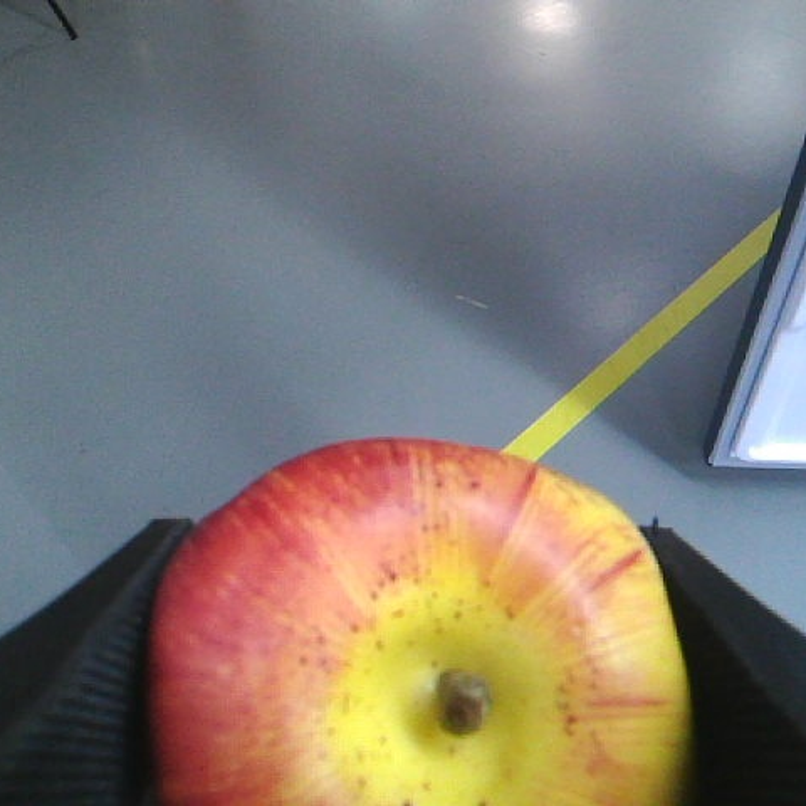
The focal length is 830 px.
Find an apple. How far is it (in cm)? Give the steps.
Pixel: (418, 623)
Endpoints: (153, 622), (672, 622)
Span in the image = 672 − 153 = 519 px
Physical span ≈ 6.0 cm
Distance from the camera = focal length × physical span / span in the image = 830 × 6.0 / 519 = 9.6 cm
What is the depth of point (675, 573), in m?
0.102
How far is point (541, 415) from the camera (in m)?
1.399
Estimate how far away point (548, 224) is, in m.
1.722
